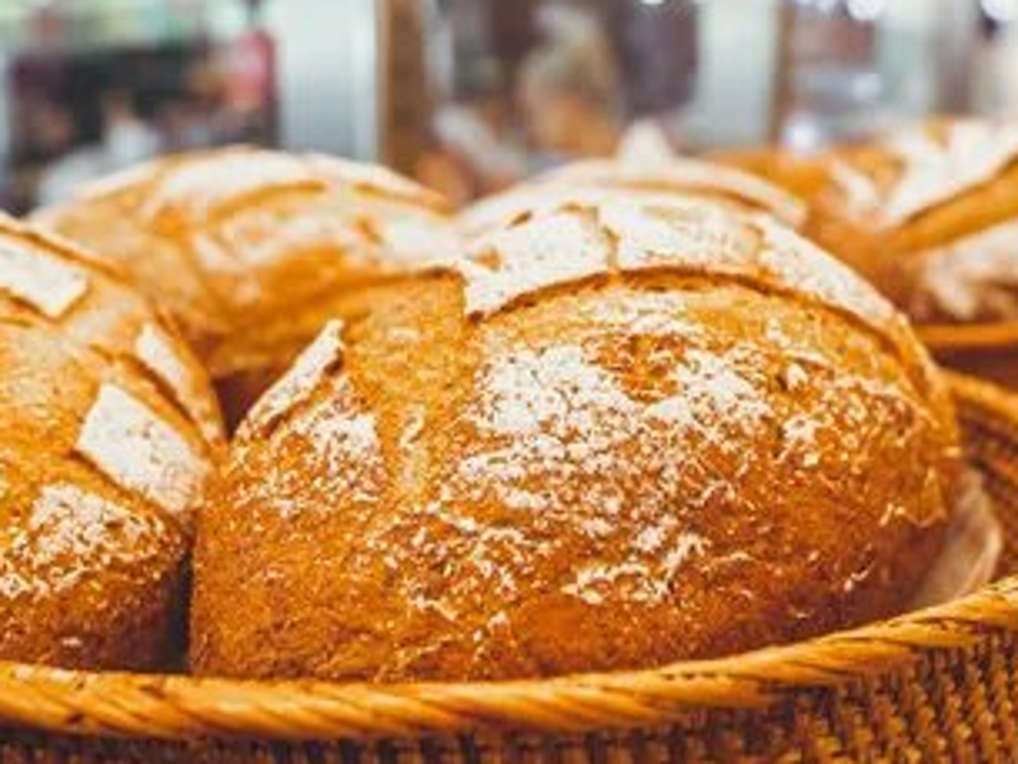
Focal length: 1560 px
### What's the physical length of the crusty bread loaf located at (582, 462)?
It's 9.1 in long.

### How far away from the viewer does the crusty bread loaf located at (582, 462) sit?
18.4 in.

